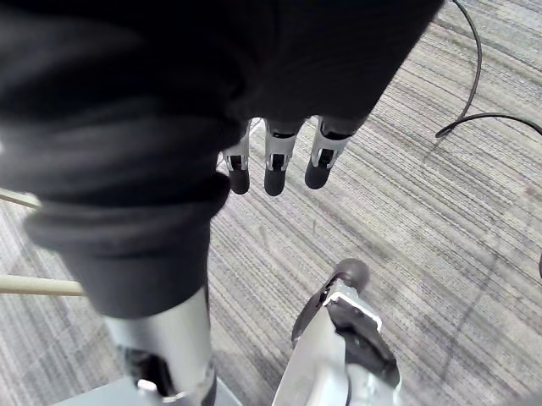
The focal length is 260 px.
the spot at pixel [163, 288] camera range:
0.06 m
depth to the spot at pixel [18, 365]:
0.55 m
real distance the spot at pixel [249, 245] to the spot at pixel [114, 196]:
0.44 m
the spot at pixel [114, 196] camera range:
0.05 m
